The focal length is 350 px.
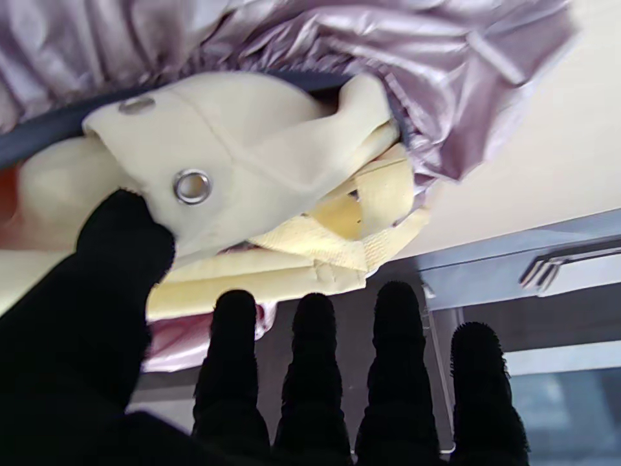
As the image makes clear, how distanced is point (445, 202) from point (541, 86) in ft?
0.460

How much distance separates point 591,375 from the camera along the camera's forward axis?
1.177ft

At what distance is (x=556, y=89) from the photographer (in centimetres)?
21.0

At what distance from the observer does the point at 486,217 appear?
0.367m

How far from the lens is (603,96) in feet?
0.711

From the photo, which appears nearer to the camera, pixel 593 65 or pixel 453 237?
pixel 593 65

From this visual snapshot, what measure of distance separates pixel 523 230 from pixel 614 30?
26.5cm

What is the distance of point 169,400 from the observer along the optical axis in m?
0.632

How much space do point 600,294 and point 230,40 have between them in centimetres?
45.5

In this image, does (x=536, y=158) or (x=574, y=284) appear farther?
(x=574, y=284)

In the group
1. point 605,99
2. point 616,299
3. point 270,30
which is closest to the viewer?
point 270,30

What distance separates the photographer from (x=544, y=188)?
0.319m

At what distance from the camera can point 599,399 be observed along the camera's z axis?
1.147ft

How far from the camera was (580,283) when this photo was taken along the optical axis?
15.34 inches

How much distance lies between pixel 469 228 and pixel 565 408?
21.8 centimetres

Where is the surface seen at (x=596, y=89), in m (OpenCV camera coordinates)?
(0.180, -0.090, 0.212)

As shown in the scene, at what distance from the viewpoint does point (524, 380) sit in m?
0.384

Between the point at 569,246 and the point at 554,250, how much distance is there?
0.055 feet

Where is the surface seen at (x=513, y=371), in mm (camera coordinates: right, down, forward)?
(236, 161, 392)

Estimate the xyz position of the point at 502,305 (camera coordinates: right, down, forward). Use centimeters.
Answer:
(23.7, 9.0, 42.0)

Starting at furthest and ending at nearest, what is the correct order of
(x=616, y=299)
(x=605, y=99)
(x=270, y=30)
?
(x=616, y=299) → (x=605, y=99) → (x=270, y=30)

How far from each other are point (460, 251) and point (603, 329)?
175mm
